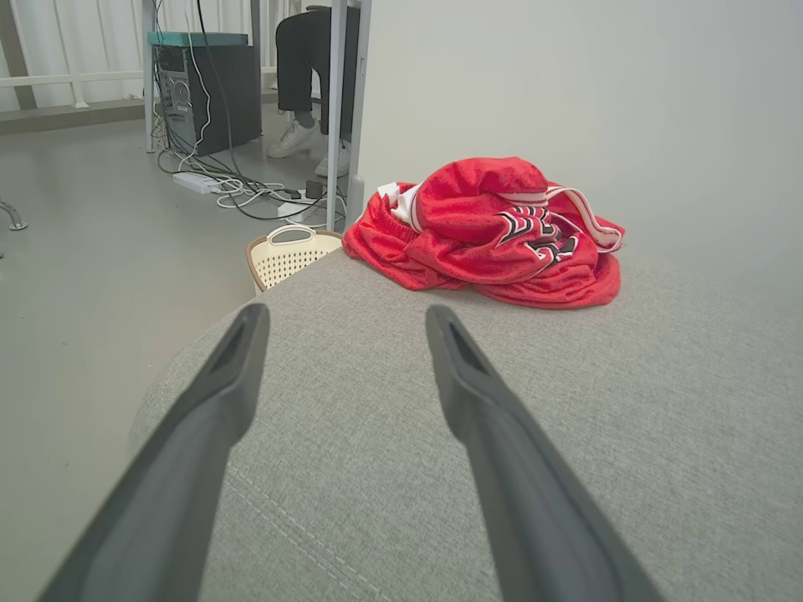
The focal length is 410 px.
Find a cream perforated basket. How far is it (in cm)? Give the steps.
Location: (278, 257)
Edges: (251, 270), (322, 229)
Size in the image = √((322 − 251)² + (270 − 229)²) = 82 px
Actual size ≈ 19.9 cm
Depth = focal length × actual size ÷ size in the image = 410 × 19.9 ÷ 82 = 99.5 cm
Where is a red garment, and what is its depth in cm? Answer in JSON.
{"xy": [497, 231], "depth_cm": 31.8}
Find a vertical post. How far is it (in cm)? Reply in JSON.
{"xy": [333, 118], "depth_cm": 111.3}
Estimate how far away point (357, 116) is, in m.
0.990
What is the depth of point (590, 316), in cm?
33.5
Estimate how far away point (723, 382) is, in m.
0.271
